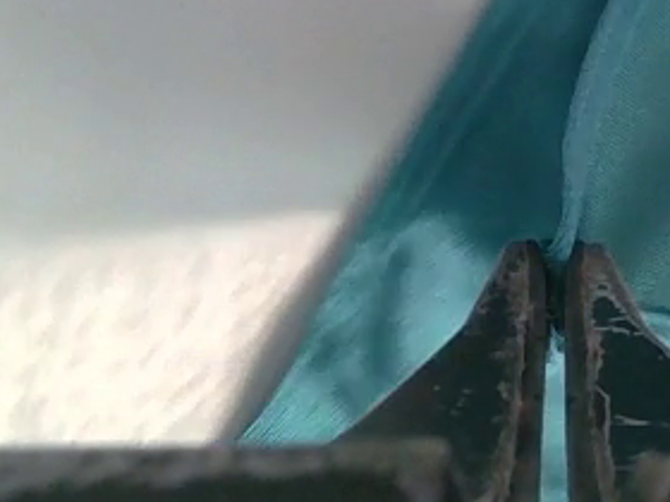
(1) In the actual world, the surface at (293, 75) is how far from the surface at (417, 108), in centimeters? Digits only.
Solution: 1.9
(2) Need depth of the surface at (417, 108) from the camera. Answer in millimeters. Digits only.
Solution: 139
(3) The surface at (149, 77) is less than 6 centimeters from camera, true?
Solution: Nope.
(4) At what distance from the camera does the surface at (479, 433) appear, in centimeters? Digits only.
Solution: 8.0
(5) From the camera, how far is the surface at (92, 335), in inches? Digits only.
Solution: 5.5
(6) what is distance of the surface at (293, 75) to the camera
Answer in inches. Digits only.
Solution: 5.1
